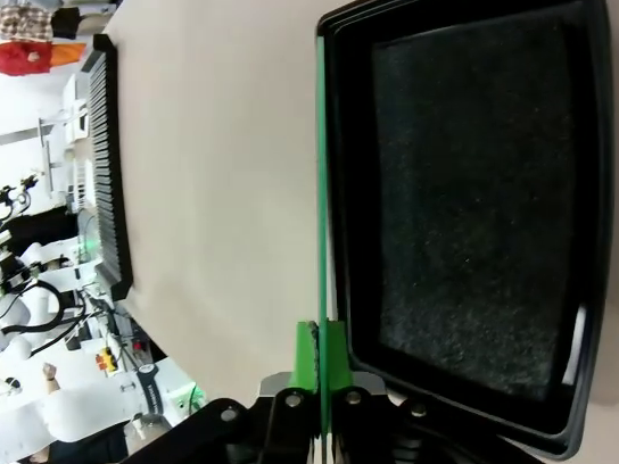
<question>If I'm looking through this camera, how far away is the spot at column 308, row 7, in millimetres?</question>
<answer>239 millimetres</answer>
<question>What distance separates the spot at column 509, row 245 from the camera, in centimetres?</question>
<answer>15.3 centimetres</answer>
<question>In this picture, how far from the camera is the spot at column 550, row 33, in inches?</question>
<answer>4.8 inches</answer>
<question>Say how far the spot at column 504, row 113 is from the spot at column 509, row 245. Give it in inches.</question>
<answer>2.1 inches</answer>
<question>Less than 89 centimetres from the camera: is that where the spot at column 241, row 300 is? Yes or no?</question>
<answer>yes</answer>
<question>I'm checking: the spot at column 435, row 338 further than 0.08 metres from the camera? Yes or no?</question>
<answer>yes</answer>
